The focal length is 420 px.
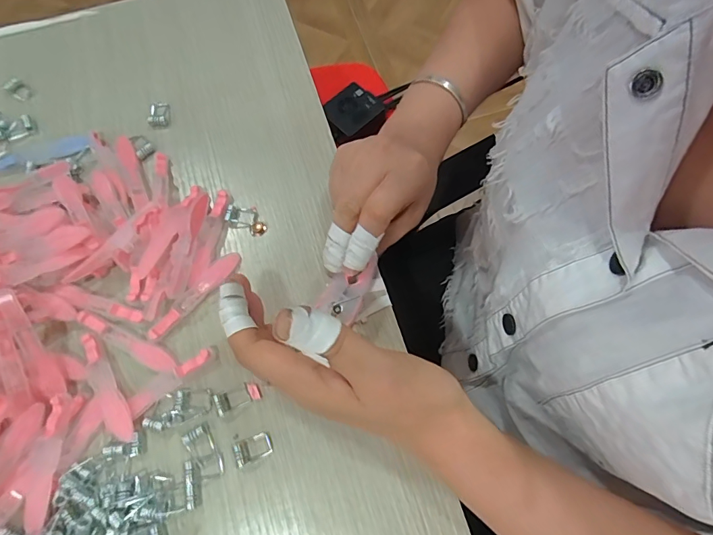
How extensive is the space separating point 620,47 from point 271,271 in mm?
236

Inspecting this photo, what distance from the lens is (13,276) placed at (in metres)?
0.282

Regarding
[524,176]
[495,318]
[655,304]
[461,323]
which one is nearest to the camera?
[655,304]

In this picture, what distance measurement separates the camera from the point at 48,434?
24.4 cm

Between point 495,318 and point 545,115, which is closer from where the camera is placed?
point 545,115

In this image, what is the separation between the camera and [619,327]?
0.192 meters

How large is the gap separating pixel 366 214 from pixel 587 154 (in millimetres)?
120

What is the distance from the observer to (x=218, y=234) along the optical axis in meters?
0.303

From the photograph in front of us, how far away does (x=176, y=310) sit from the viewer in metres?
0.279

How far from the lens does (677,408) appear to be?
0.568 feet

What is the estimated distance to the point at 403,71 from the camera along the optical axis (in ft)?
4.471

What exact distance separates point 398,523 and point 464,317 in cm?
18.2

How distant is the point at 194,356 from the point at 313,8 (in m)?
1.537

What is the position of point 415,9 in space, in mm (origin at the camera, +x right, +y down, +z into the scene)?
(205, -895, 1450)

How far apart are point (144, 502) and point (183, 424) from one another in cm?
4.6

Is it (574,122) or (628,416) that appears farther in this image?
(574,122)

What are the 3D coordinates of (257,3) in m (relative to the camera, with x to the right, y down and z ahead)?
(-0.094, -0.250, 0.395)

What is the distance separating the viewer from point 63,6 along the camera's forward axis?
1566mm

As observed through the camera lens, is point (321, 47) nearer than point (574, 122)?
No

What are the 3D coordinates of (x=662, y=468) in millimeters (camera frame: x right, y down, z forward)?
(139, 92, 191)

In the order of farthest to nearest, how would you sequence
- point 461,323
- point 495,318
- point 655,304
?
point 461,323 > point 495,318 > point 655,304

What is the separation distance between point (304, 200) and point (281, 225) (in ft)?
0.084

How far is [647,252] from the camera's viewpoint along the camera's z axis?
0.652 ft
